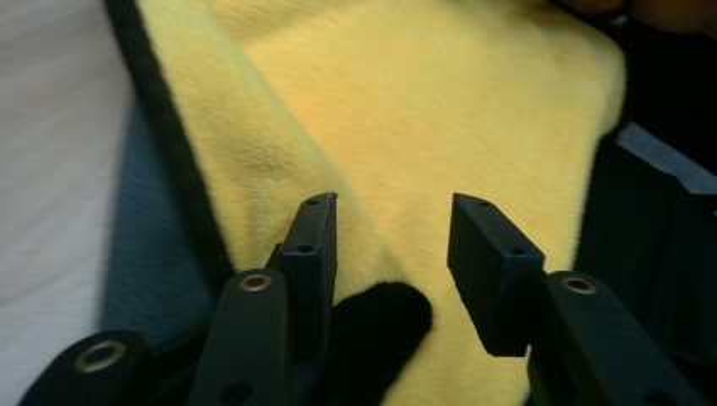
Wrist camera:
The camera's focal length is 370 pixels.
camera to the spot at pixel (256, 170) longer than camera to the spot at pixel (274, 49)? Return a boolean.
False
please estimate depth for the spot at pixel (494, 129)
0.195m.
Determine the distance from the spot at pixel (256, 170) to the spot at pixel (274, 49).
0.073m.
